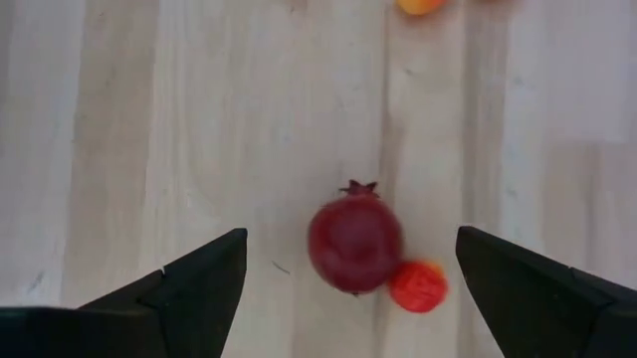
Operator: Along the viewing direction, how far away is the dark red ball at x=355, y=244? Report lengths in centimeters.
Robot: 14.3 centimeters.
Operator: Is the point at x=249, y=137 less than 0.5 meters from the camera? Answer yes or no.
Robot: Yes.
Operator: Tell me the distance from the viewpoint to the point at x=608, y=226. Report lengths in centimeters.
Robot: 18.0 centimeters.
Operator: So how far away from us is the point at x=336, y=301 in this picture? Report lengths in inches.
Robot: 7.3 inches.
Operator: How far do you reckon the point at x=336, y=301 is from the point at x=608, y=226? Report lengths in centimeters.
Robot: 15.9 centimeters.
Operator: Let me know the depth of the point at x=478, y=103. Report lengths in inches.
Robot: 7.4 inches.
